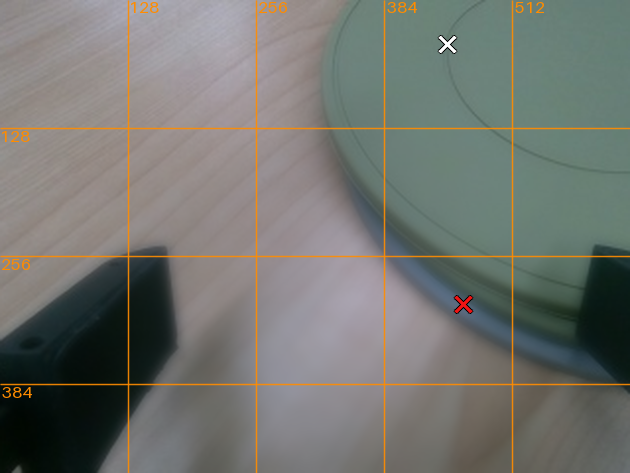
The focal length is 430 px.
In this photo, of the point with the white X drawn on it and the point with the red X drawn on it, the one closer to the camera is the point with the red X drawn on it.
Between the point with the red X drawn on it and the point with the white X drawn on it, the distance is eight centimetres.
